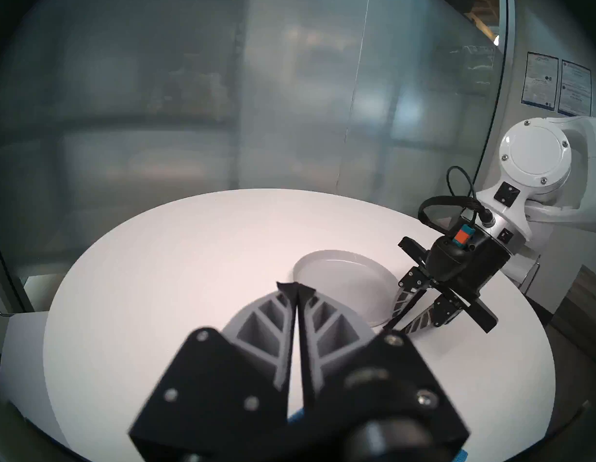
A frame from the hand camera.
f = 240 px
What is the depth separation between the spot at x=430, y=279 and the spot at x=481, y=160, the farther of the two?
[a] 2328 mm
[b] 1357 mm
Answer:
b
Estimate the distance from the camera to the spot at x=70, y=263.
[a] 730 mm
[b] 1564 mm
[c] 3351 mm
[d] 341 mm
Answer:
a
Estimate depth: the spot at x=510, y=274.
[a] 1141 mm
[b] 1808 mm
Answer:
a
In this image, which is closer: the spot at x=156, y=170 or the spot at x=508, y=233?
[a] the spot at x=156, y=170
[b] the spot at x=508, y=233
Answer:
b
